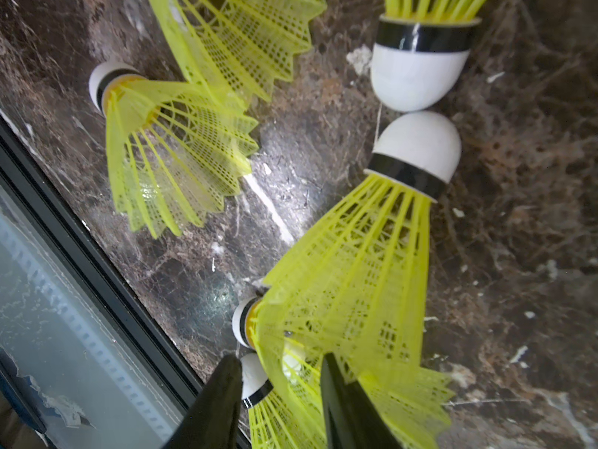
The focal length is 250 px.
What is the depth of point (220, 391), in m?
0.074
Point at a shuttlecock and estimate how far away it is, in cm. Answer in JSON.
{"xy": [423, 42], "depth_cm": 6.6}
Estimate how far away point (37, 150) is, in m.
0.188
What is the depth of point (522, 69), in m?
0.081
